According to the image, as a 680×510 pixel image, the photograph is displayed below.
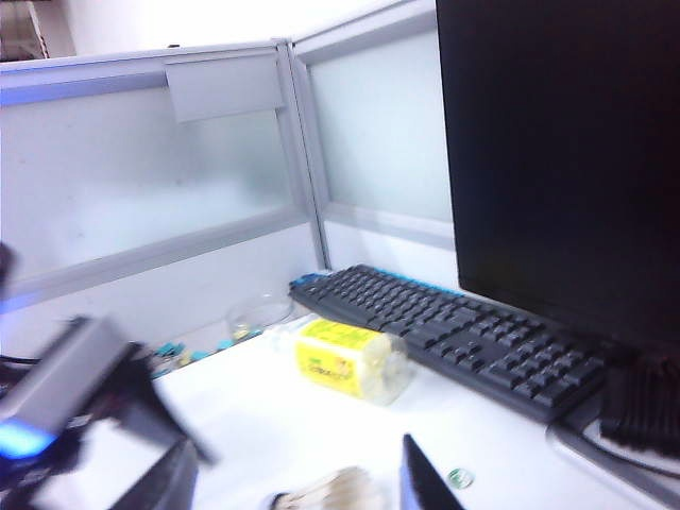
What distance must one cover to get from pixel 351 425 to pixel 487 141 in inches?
10.88

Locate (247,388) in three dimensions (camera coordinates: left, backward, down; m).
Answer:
(0.108, -0.527, 0.147)

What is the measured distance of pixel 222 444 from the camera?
0.446m

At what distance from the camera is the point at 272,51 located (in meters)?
0.798

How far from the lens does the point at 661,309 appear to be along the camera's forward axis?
12.59 inches

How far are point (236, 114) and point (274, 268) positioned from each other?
0.891 feet

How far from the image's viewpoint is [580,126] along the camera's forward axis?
0.327 metres

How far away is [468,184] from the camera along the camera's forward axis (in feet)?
1.426

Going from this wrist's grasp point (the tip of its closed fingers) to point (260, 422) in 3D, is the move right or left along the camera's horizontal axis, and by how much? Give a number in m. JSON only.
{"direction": "left", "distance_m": 0.074}

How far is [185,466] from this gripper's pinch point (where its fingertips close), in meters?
0.022

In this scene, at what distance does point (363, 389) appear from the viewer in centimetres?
45.7

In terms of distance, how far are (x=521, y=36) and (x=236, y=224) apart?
0.578 meters

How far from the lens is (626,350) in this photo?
434 millimetres

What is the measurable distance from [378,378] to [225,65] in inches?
21.86

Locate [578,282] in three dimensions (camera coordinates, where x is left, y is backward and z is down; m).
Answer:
(-0.176, -0.368, 0.022)

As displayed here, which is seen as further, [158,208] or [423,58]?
[158,208]

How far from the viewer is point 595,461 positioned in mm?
348

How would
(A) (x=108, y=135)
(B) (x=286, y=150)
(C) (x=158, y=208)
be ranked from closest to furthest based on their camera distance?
(A) (x=108, y=135)
(C) (x=158, y=208)
(B) (x=286, y=150)

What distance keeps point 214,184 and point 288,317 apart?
27.6 centimetres

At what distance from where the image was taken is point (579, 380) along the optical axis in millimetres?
403

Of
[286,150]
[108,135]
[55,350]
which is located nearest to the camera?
[55,350]

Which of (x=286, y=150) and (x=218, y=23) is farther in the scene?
(x=218, y=23)

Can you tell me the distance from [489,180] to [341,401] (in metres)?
0.253

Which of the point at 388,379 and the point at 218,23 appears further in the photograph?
the point at 218,23

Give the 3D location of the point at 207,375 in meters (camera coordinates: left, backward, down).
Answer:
(0.162, -0.565, 0.143)

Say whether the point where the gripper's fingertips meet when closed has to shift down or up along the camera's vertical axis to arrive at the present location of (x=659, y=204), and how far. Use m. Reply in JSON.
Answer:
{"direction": "up", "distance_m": 0.067}

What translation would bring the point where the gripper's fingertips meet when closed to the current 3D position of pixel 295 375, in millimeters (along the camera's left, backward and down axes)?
(47, -438, 98)
